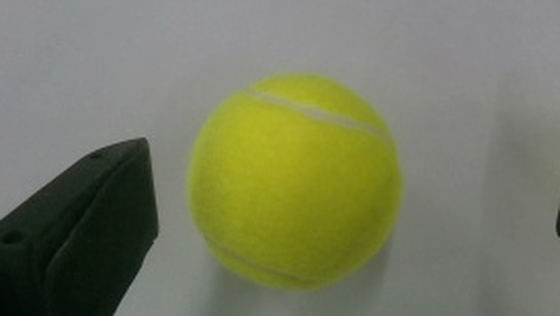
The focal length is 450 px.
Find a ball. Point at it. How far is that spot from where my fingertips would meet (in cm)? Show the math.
Where the fingertips would meet: pixel (349, 157), depth ~ 11.4 cm
Ball: pixel (296, 179), depth ~ 11.3 cm
Forward = object depth - fingertip depth = 11.3 - 11.4 = -0.1 cm
Right of the fingertips ~ -1.4 cm
Down from the fingertips ~ 0.6 cm
Distance = sqrt(forward**2 + right**2 + down**2) = sqrt((-0.1)**2 + (-1.4)**2 + 0.6**2) = 1.5 cm
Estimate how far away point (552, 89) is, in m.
0.207
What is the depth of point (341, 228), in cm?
11.8
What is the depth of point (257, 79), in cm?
19.3
